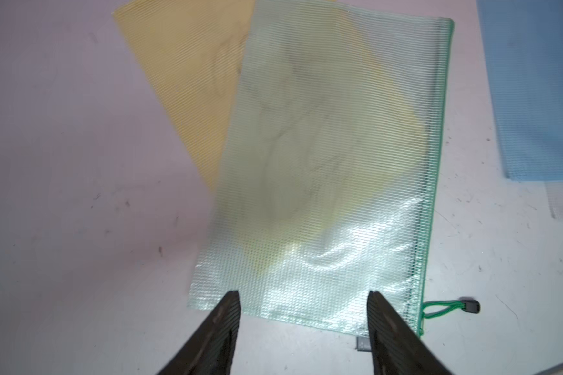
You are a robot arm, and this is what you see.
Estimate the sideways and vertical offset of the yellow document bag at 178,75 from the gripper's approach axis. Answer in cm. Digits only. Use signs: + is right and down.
[-14.6, -7.7]

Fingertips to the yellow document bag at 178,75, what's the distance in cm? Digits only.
27.7

